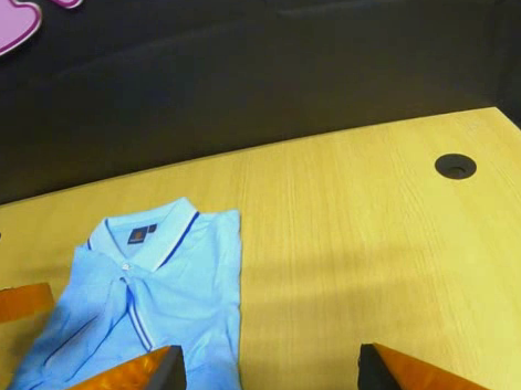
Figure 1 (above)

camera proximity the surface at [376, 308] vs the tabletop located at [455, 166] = The surface at [376, 308].
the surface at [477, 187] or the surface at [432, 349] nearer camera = The surface at [432, 349].
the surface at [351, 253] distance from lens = 34.8 centimeters.
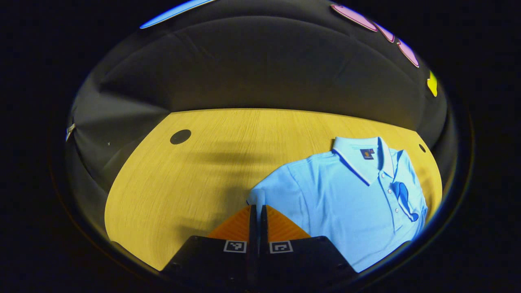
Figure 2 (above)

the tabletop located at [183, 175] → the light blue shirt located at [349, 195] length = 27.0 centimeters.
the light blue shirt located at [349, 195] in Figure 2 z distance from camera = 16.0 centimeters.
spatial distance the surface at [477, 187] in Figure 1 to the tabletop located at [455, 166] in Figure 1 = 5.1 centimeters.
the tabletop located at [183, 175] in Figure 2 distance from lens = 17.8 centimeters.
